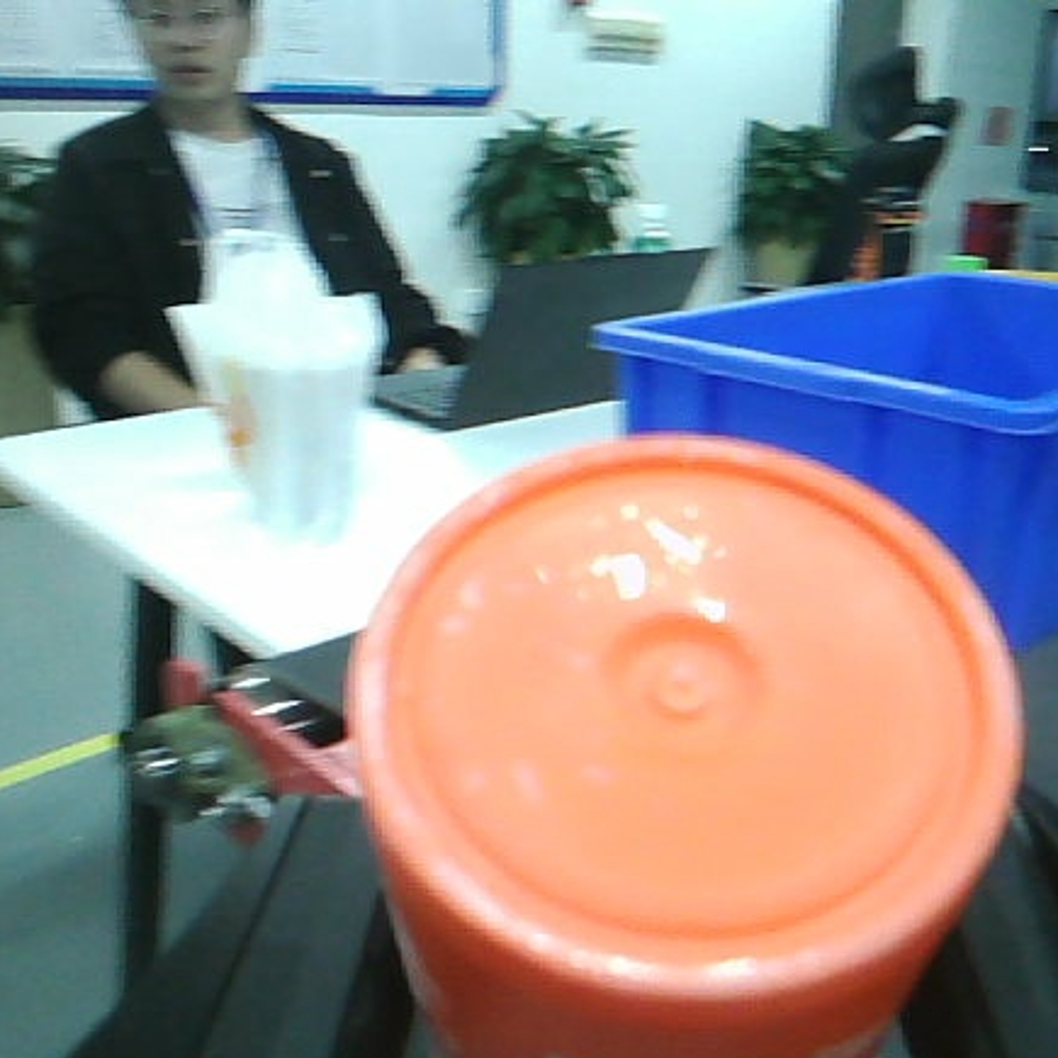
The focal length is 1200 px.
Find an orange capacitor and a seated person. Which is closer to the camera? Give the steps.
Orange capacitor: pixel (687, 730), depth ≈ 8.3 cm
Seated person: pixel (203, 220), depth ≈ 211.0 cm
Depths: 8.3 < 211.0
Closer: orange capacitor
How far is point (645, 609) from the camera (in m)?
0.085
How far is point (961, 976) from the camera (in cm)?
8.4
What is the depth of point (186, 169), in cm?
210.1
